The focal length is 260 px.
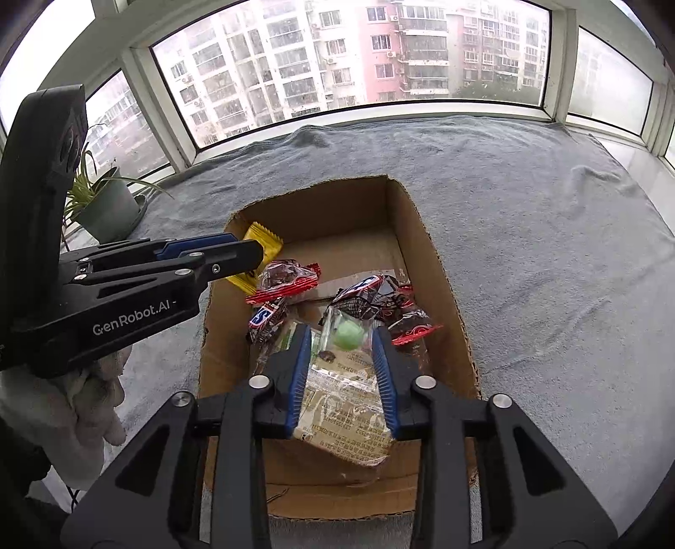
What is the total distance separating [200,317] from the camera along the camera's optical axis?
255 mm

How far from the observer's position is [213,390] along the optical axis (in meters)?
0.157

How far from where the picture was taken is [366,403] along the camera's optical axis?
144 millimetres

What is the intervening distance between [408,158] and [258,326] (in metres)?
0.320

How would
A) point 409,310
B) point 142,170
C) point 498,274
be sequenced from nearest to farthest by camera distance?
point 409,310 < point 498,274 < point 142,170

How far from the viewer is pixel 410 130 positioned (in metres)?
0.414

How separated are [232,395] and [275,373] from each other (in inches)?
0.70

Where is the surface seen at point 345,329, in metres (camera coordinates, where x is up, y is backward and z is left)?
(-0.042, -0.171, -0.005)

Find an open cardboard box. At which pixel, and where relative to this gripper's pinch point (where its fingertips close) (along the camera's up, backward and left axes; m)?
(422, 237), offset (0.060, -0.066, -0.064)

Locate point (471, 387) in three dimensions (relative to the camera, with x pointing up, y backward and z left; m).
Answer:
(-0.069, -0.124, -0.077)

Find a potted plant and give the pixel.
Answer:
[106, 203]

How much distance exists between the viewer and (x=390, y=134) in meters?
0.411

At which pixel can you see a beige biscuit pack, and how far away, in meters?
(346,406), 0.143 meters

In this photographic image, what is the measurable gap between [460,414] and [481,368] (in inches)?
5.85

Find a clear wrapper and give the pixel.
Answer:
(348, 334)

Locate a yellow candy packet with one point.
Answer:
(264, 241)

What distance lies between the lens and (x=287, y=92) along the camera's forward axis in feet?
1.380

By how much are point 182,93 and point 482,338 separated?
2.076ft

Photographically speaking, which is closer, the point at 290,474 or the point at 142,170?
the point at 290,474

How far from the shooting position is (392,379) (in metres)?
0.081

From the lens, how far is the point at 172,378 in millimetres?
216

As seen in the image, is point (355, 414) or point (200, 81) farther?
point (200, 81)
